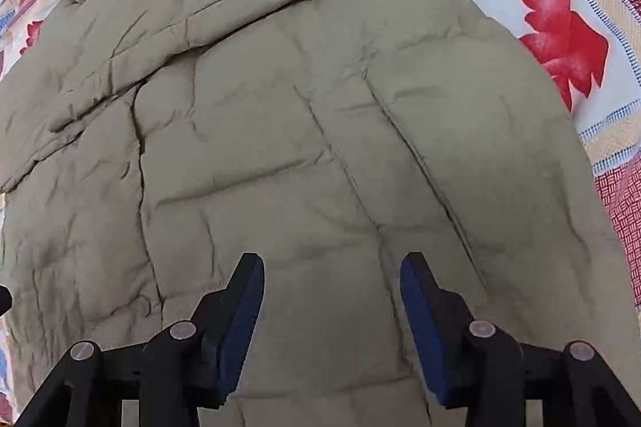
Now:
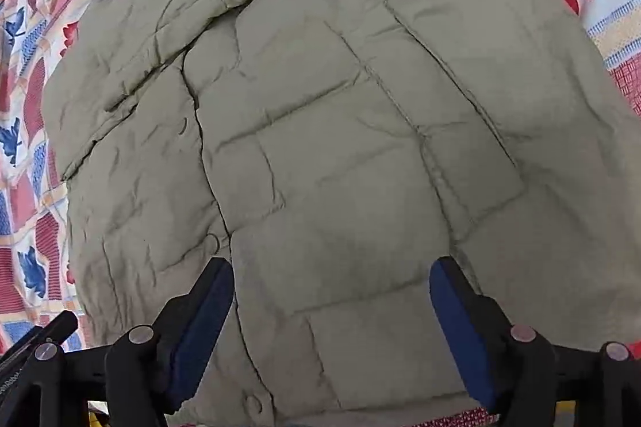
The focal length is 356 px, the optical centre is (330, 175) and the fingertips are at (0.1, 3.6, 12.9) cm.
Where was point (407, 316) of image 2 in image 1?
[346, 419]
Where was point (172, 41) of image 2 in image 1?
[126, 71]
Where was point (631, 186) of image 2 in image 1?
[598, 306]
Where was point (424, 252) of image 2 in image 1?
[371, 362]
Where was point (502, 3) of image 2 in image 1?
[493, 94]
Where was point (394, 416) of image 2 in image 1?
out of view
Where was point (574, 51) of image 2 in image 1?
[564, 161]
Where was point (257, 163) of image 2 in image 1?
[197, 232]
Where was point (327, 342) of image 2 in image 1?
out of view
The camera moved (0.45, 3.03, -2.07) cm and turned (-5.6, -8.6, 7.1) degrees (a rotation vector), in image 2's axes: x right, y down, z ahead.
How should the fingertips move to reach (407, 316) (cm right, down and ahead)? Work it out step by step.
In image 1: (346, 419)
Lens distortion: too large to triangulate
Estimated depth ≈ 18.3 cm
Right of the camera ≈ 4.3 cm
Down from the camera ≈ 7.8 cm
Offset = (right, down, depth) - fingertips = (4.3, 7.8, 18.3) - (0.1, 3.6, 12.9) = (4.2, 4.2, 5.4) cm
Between the fingers? no
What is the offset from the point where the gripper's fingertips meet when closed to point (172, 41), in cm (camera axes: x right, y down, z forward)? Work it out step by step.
In image 1: (126, 71)
Lens distortion: too large to triangulate
Estimated depth ≈ 28.5 cm
Right of the camera ≈ -14.4 cm
Down from the camera ≈ -12.2 cm
Offset = (right, down, depth) - fingertips = (-14.4, -12.2, 28.5) - (0.1, 3.6, 12.9) = (-14.5, -15.8, 15.6) cm
Between the fingers? no
